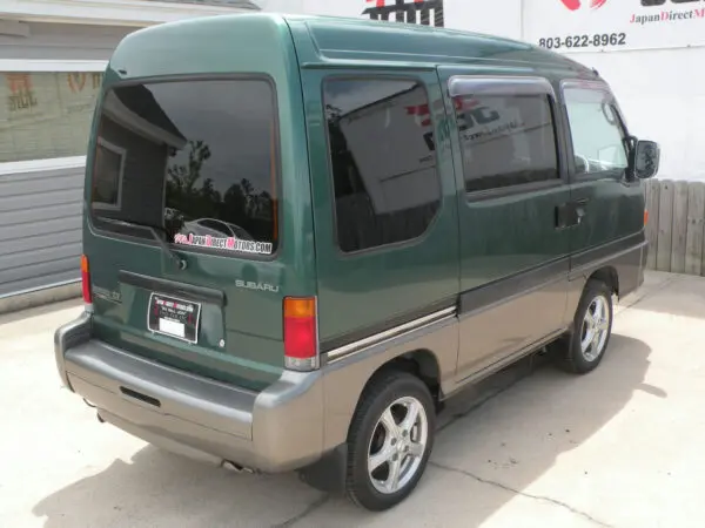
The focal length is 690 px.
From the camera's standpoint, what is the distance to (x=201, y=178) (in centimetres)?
295

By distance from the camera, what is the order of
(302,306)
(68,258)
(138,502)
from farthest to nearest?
(68,258)
(138,502)
(302,306)

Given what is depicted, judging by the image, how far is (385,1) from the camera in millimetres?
9578

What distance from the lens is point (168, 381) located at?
9.91ft

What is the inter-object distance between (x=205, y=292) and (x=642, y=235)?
3.63 m

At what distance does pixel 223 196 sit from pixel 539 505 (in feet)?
6.84

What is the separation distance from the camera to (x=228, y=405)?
9.16 feet

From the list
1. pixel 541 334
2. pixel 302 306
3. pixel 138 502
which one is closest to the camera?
pixel 302 306

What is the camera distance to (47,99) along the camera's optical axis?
7141 mm

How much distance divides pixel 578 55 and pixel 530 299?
504 centimetres

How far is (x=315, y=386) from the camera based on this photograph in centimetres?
273

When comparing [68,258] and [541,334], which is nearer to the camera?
[541,334]

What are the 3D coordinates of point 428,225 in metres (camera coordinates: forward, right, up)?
(3.23, 0.35, 0.18)

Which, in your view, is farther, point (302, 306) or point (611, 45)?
point (611, 45)

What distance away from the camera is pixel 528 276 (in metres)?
3.96

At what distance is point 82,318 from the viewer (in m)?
3.55

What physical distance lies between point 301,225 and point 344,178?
12.4 inches

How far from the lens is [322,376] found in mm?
2766

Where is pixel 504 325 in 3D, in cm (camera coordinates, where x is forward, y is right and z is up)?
(384, 85, -34)

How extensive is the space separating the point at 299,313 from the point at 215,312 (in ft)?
1.44

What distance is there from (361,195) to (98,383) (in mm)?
1533

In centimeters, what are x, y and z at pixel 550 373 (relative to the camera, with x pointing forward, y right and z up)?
(492, 141, -78)

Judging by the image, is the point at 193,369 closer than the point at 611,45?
Yes
